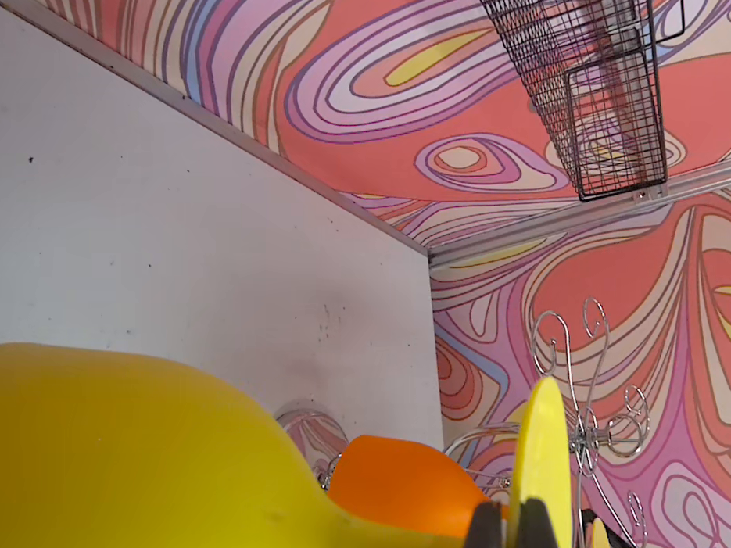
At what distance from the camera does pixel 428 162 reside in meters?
0.781

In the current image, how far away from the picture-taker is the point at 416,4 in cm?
52.2

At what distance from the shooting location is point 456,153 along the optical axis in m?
0.759

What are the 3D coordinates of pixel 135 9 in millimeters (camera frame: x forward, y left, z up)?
(534, 201, 228)

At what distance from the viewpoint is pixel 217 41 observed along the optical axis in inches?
22.37

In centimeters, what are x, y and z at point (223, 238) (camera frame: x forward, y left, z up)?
(61.5, 14.1, 3.8)

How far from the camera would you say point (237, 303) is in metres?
0.611

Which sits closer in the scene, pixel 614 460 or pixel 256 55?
pixel 256 55

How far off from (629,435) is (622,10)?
613 millimetres

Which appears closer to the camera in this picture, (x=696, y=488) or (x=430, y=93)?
(x=430, y=93)

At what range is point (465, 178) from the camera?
827mm

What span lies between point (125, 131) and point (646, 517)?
2.689ft

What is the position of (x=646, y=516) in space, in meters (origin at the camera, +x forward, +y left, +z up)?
(0.742, -0.429, -0.348)

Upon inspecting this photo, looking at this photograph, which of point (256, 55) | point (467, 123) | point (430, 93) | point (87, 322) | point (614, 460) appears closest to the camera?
point (87, 322)

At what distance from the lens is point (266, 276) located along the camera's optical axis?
65.4 cm

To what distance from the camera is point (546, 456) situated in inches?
4.69

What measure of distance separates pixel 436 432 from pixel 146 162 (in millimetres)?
586

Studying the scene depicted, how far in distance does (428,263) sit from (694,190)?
522 mm

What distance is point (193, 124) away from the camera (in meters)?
0.612

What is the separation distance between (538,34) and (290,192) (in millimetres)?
362

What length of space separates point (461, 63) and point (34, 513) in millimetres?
571

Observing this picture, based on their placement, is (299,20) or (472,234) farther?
(472,234)

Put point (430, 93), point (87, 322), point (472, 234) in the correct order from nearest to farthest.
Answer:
1. point (87, 322)
2. point (430, 93)
3. point (472, 234)
